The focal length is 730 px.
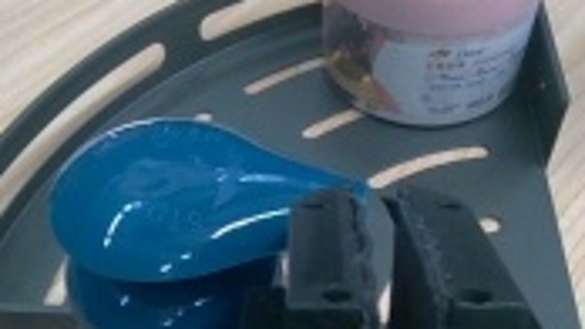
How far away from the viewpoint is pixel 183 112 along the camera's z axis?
0.34 metres

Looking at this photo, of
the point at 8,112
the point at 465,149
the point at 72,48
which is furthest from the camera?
the point at 72,48

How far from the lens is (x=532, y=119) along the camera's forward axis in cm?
32.6

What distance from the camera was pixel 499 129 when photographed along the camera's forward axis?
32.6 cm

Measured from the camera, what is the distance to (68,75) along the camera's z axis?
11.68 inches

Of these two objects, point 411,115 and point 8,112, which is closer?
point 411,115

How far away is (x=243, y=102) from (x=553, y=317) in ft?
0.54

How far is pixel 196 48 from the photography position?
35.0 centimetres

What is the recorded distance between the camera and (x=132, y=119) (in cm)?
33.0

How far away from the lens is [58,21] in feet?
1.28

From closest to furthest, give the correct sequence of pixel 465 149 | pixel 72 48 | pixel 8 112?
pixel 465 149
pixel 8 112
pixel 72 48

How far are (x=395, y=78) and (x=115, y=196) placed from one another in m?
0.23

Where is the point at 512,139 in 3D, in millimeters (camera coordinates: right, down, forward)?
(97, -11, 321)

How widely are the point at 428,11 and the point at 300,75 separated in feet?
0.29

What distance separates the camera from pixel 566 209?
0.972 feet

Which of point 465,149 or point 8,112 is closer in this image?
point 465,149

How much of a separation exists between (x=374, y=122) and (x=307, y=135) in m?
0.03

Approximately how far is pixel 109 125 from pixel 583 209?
20.5cm

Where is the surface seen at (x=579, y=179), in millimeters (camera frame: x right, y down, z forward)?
(122, 7, 308)

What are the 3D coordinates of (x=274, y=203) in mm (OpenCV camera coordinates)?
(-3, 6, 102)

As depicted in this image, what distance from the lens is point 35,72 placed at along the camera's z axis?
36.2 cm

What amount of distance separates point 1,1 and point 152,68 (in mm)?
113
